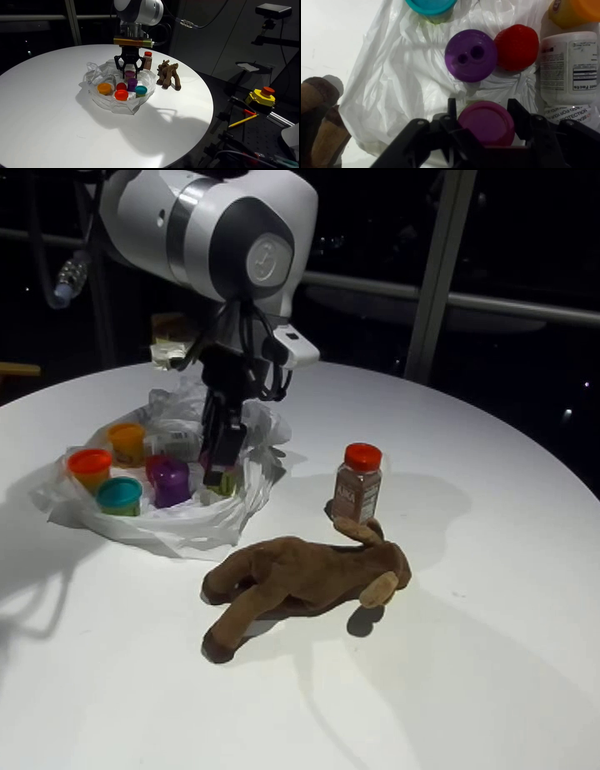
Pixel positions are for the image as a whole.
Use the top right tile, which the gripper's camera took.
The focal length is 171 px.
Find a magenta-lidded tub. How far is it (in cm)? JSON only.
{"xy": [488, 122], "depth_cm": 14.3}
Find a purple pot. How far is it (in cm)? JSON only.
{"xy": [470, 56], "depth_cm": 14.1}
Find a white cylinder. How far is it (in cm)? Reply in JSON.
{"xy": [568, 67], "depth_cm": 15.3}
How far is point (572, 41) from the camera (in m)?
0.150
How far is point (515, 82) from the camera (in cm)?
19.0
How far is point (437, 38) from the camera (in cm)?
18.9
